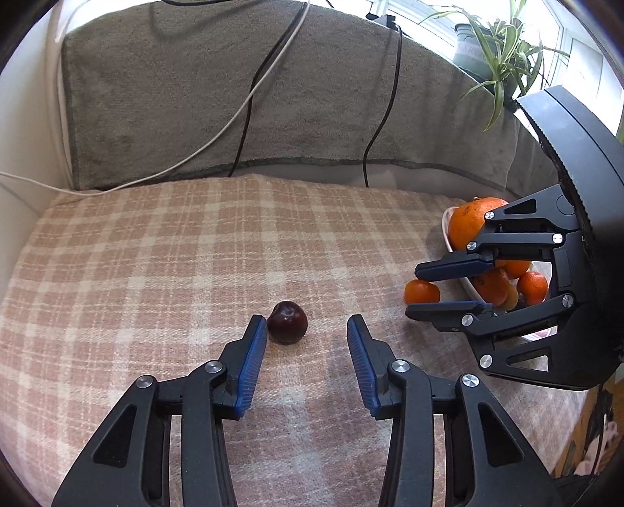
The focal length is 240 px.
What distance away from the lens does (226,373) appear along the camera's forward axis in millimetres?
75

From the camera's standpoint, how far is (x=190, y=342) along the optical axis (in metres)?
0.118

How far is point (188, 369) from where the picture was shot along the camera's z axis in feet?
0.352

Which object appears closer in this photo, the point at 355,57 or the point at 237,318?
the point at 237,318

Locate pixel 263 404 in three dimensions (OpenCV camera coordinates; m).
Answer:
(-0.023, 0.075, 0.106)

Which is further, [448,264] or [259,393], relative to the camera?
[448,264]

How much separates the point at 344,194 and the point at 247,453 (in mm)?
246

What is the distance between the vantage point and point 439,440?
9.8 cm

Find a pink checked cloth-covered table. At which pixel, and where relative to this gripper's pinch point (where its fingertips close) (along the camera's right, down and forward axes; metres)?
[156,250], offset (-0.111, -0.041, 0.021)

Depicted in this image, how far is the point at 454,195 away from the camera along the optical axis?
1.143 feet

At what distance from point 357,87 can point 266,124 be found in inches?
4.08

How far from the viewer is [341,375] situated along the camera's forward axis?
0.125m

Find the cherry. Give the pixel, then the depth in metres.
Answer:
[288,321], 0.126 metres

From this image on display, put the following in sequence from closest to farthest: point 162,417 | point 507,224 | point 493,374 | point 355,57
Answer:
point 162,417 → point 493,374 → point 507,224 → point 355,57

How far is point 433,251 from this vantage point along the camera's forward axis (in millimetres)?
220

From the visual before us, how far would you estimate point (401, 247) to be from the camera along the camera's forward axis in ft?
0.698

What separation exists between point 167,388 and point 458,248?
21.2cm

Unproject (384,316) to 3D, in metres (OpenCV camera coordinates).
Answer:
(0.054, 0.040, 0.158)

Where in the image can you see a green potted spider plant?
[495, 39]

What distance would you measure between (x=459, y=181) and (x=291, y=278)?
1.126 feet
